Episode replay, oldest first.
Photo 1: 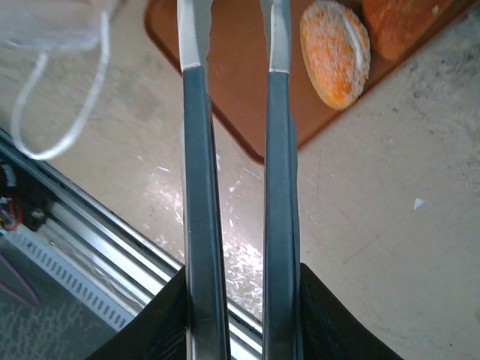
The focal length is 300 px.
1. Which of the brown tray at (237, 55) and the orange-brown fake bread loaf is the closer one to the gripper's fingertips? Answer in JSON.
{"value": "orange-brown fake bread loaf"}
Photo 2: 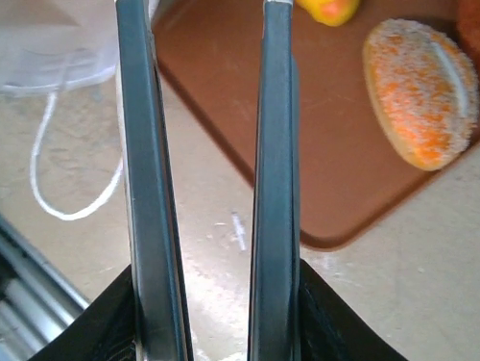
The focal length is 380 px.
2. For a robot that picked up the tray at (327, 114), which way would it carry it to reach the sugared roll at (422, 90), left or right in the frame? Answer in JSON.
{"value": "right"}
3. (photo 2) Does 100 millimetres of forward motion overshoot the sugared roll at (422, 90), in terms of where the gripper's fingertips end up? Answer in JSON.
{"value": false}
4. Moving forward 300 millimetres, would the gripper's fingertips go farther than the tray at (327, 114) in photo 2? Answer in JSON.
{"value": true}
